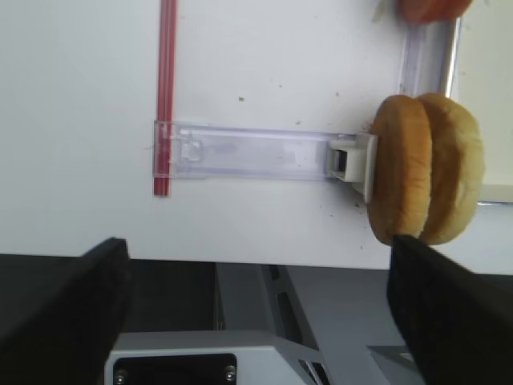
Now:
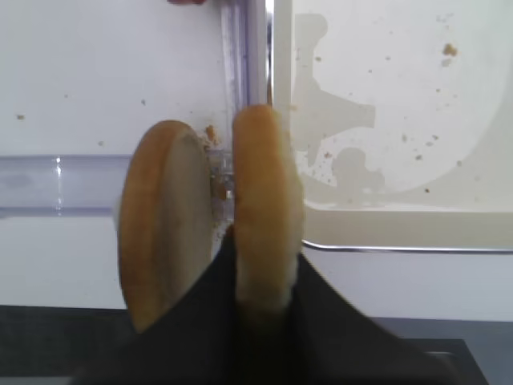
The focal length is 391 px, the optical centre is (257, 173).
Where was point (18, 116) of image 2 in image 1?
[239, 98]
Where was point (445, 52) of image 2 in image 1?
out of view
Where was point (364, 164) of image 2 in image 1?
[484, 150]
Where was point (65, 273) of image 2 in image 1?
[241, 231]
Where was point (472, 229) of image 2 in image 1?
out of view
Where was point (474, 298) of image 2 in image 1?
out of view
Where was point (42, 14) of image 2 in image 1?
[280, 25]
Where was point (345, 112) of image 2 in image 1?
[476, 112]
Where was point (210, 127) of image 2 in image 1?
hidden
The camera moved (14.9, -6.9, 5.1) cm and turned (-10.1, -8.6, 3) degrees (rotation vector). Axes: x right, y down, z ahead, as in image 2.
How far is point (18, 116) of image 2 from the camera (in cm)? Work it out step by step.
Same point in image 1: (239, 98)
Lens distortion: small
Without the rotation = (239, 98) rotated by (10.1, 8.6, -3) degrees = (293, 22)
Shift in x = 293 − 18 = 275 px
Pixels from centre = 293 − 257 = 36 px
Depth = (focal length × move right − pixels from centre × move ahead) / shift = (391 × 14.9 − 36 × 5.1) / 275 = (5825.9 − 183.6) / 275 = 5642.3 / 275 = 20.5 cm
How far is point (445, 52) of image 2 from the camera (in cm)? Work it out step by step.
Same point in image 1: out of view, so can't triangulate
Depth ≈ 18.0 cm
